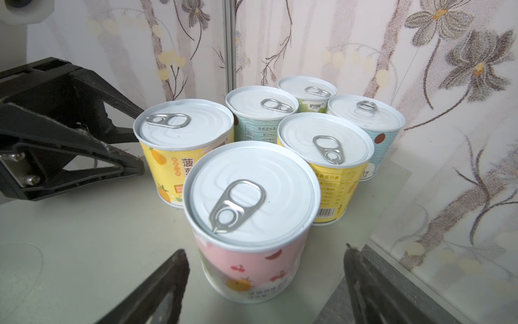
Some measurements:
(1) Where does the yellow can seen at 331,143 sit laterally compared with the fingertips? I need it in inches.
Solution: 2.1 right
(2) How far above or below the gripper's pointing line is the yellow can seen at 331,143 in the wrist camera image? I need it in inches.
Solution: 1.2 up
(3) My hand camera: how far up or down to the teal can seen at 259,106 from my aim? I need it in inches.
Solution: 1.8 up
(4) What three-part shift, in the hand's frame, reaches the pink can seen at 252,188? I need it in inches.
Solution: 0.2 left; 1.0 up; 0.9 forward
(5) Suppose you drive the end effector forward by 5.8 inches. Would you still come up short of the yellow can seen at 331,143? Answer yes or no.
Solution: no
(6) How far does the TCP still need to travel forward to reach the level of the teal can seen at 259,106? I need it in inches. Number only.
Solution: 5.0
